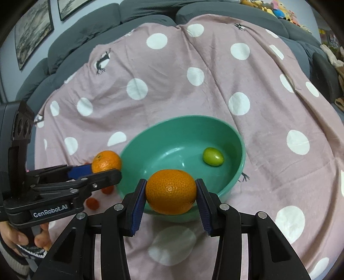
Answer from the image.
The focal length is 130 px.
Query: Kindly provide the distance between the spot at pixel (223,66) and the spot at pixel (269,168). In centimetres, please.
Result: 31.7
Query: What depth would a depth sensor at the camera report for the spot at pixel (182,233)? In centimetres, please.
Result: 16.3
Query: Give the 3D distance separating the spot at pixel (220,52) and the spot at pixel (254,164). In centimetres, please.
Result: 35.0
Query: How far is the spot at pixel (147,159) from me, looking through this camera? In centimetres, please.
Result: 27.7
